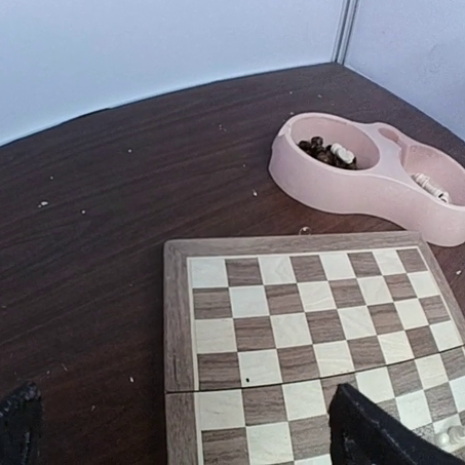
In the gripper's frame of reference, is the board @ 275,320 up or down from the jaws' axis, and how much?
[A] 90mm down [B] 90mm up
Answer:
[A]
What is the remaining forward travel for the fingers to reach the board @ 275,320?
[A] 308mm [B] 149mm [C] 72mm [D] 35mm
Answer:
[B]
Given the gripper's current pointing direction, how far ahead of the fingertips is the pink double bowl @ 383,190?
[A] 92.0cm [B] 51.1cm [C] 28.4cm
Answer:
[C]
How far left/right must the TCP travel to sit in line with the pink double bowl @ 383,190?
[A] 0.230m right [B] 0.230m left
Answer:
[A]
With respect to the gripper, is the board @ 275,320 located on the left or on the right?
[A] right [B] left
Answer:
[A]
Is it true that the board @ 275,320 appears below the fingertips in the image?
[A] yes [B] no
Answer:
[B]
